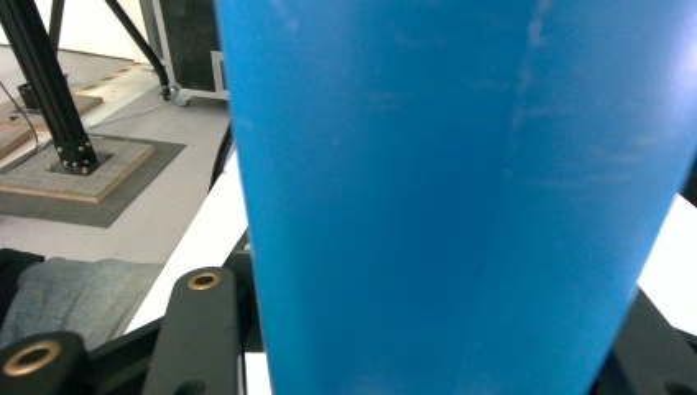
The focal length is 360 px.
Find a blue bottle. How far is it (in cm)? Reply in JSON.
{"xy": [466, 132], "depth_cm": 4.3}
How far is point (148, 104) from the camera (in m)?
2.21
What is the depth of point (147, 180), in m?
1.57
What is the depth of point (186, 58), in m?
2.07
